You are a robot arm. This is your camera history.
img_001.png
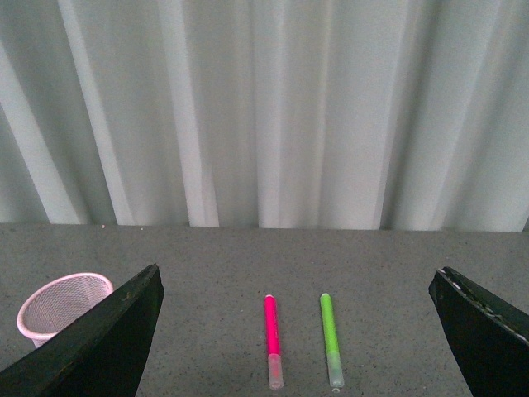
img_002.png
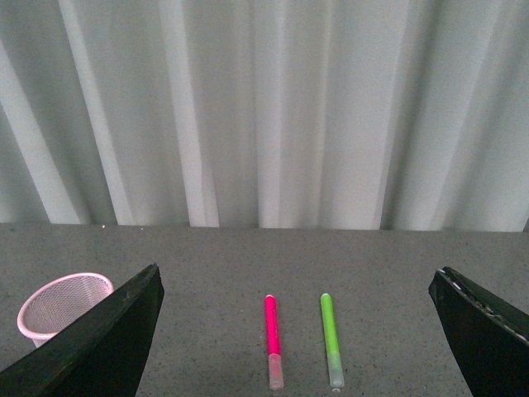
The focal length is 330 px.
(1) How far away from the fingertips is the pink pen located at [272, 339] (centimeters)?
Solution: 34.9
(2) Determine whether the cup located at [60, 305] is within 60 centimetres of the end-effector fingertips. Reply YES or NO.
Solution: YES
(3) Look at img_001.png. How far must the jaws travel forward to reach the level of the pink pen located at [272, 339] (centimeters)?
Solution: 19.7
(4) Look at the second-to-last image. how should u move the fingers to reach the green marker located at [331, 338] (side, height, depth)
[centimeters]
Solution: 7.6 to the right, 28.6 down and 19.7 forward
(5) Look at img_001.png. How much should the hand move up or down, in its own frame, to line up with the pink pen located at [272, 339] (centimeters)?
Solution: 28.8 down
